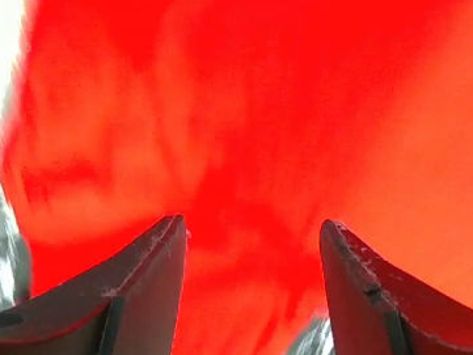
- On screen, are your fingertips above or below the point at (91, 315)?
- Above.
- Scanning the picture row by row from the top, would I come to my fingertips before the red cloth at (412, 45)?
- No.
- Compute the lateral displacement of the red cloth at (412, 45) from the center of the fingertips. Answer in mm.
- Right 82 mm.
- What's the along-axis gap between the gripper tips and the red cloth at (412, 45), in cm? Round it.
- 14 cm.
